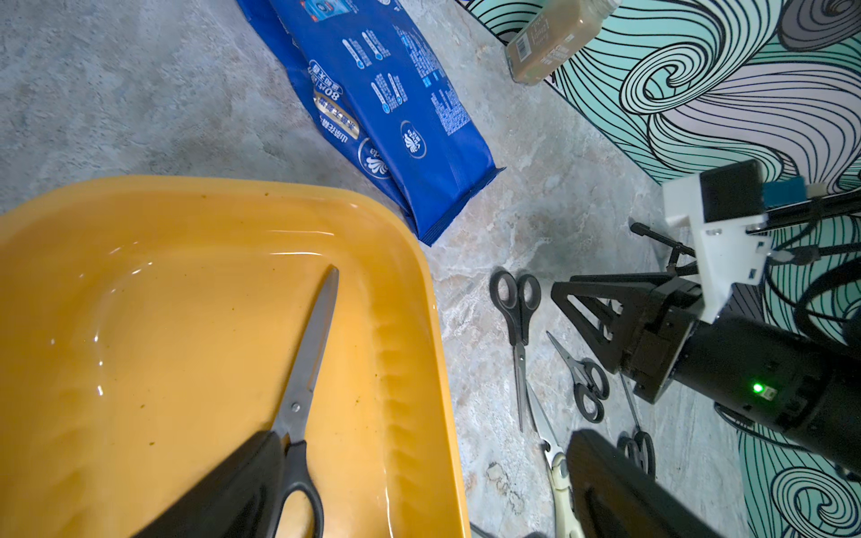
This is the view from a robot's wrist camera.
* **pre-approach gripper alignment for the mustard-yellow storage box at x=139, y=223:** Left 11.6cm, then up 5.0cm
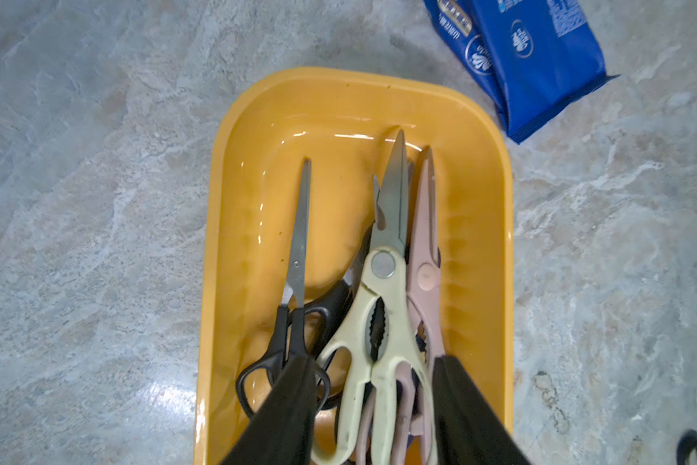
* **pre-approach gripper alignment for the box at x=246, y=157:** Left 7.3cm, then up 2.9cm
